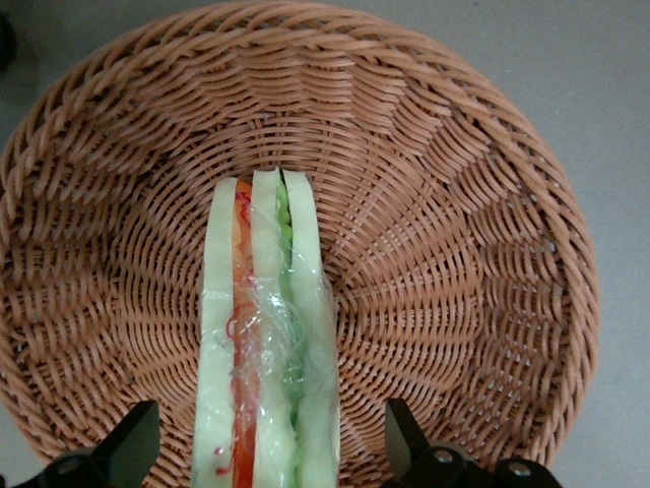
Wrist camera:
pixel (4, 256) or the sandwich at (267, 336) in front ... The sandwich at (267, 336).
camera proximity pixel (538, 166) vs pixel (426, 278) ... Pixel (538, 166).
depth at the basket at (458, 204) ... 0.200 metres.
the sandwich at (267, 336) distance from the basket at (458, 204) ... 0.118 metres.
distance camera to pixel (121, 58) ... 0.159 metres.
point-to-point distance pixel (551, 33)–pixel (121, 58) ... 0.202 metres.
